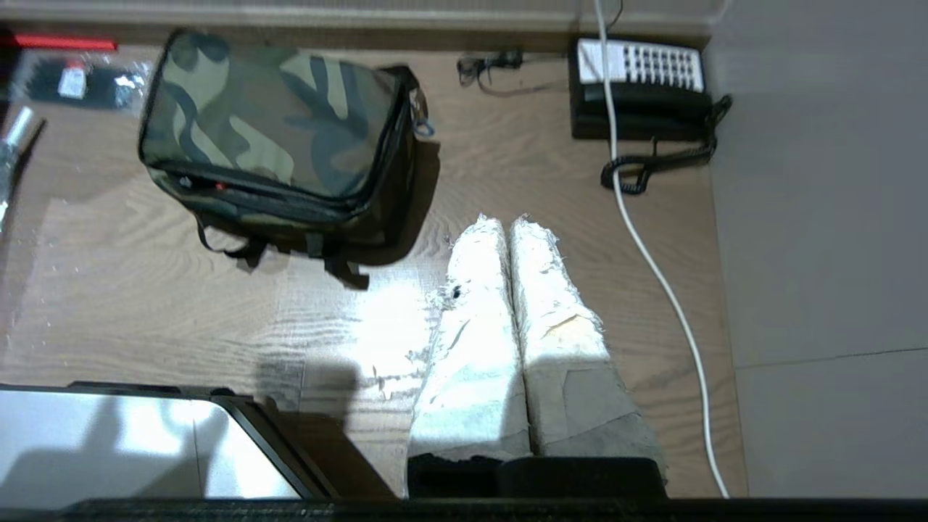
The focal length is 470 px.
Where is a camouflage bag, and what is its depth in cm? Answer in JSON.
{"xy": [278, 140], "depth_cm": 55.9}
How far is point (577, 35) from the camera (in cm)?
75.4
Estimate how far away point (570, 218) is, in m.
0.718
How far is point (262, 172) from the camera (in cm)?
55.6
